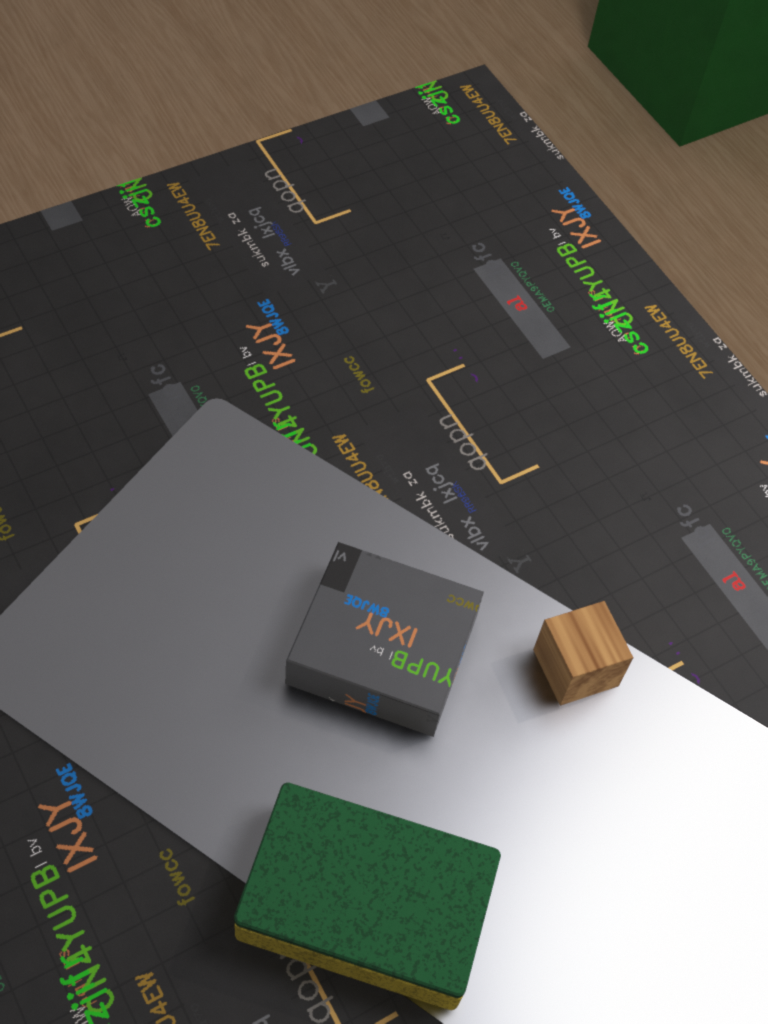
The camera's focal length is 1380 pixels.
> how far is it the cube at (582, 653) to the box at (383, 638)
About 3.9 inches
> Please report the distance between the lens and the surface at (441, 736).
About 27.2 inches
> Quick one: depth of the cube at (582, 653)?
About 26.9 inches
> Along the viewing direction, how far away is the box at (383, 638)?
About 27.0 inches
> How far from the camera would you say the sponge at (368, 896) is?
About 24.2 inches
